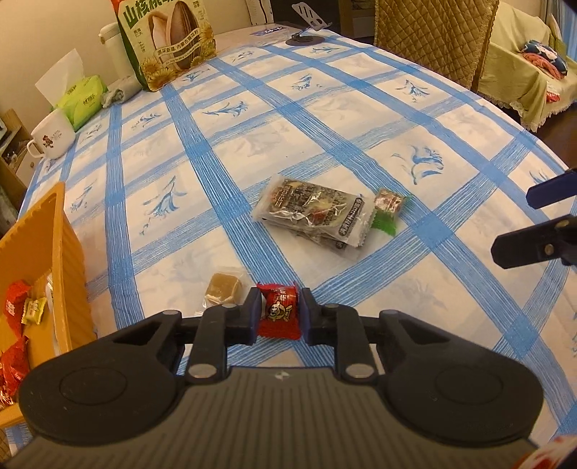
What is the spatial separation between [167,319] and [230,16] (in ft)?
4.39

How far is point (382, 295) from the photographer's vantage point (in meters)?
0.17

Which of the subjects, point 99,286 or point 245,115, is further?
point 245,115

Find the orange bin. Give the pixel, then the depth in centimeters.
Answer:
(61, 252), 15.1 centimeters

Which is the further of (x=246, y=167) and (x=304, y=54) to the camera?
(x=304, y=54)

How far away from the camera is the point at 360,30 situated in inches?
95.85

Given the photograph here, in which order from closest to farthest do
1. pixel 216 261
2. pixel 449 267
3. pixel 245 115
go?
pixel 449 267, pixel 216 261, pixel 245 115

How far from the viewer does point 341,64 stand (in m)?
0.39

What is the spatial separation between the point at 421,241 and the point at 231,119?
0.26 meters

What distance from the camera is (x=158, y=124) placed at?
355 mm

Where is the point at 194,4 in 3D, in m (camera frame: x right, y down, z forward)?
(-0.182, -0.467, 0.393)

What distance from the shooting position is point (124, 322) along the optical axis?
18.0 centimetres

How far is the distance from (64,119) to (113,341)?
564 millimetres

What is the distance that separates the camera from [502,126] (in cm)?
25.0

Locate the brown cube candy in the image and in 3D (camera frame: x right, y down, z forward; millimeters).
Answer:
(223, 288), at (-39, 40, 174)

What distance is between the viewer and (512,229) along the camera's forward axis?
171 mm

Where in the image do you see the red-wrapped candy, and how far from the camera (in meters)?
[278, 311], 0.143 meters

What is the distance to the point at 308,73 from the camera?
0.37 meters

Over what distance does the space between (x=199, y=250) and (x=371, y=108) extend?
255 millimetres

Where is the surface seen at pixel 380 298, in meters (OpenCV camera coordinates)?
(0.065, 0.046, 0.165)
